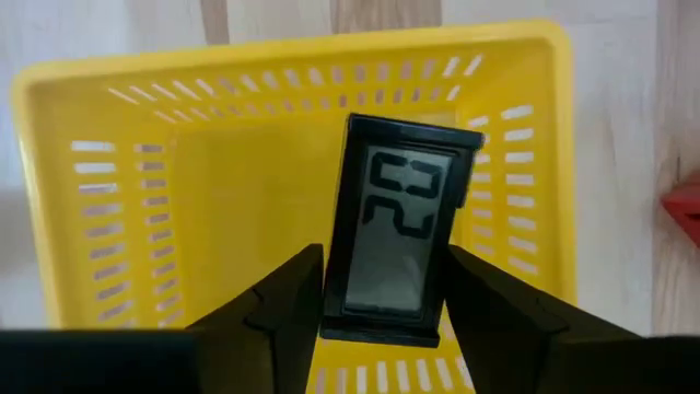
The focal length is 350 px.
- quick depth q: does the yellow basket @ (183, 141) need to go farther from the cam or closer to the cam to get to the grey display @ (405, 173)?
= closer
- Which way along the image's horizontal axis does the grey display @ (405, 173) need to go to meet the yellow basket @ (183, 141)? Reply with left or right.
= left
